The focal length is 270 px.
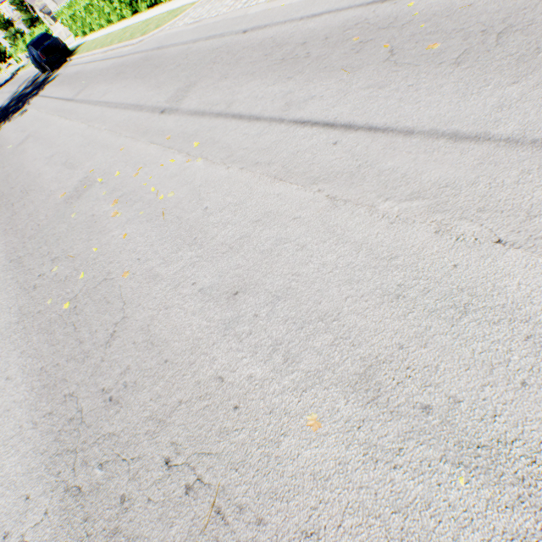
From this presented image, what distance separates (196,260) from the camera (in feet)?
9.26

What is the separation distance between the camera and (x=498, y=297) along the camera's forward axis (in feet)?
5.25

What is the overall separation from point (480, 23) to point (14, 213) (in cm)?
867

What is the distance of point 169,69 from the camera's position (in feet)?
22.9

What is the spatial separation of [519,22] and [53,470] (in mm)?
5949

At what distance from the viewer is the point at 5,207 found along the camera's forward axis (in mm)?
6527

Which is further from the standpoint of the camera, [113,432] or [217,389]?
[113,432]

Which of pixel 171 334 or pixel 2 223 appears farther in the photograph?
pixel 2 223

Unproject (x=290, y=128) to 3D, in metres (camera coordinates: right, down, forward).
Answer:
(0.24, -1.79, 3.39)

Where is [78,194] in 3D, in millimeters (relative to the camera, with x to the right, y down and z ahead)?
(-3649, -1452, 5133)

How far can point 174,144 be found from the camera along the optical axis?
455cm

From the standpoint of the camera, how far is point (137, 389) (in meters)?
2.29

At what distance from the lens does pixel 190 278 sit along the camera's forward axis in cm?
272

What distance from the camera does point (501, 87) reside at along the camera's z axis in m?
2.38

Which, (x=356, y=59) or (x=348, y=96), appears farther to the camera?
(x=356, y=59)

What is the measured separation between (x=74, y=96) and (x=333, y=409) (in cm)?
1436

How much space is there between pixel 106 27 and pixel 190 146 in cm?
2198

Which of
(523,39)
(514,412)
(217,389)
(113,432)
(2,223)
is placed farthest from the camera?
(2,223)

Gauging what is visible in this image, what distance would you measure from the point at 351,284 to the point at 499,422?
107 centimetres

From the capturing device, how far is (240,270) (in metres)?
2.51

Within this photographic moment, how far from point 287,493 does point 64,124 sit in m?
11.5

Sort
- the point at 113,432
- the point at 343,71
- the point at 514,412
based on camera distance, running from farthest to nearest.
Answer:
the point at 343,71
the point at 113,432
the point at 514,412

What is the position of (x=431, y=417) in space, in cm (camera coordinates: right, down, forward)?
(86, 78, 145)
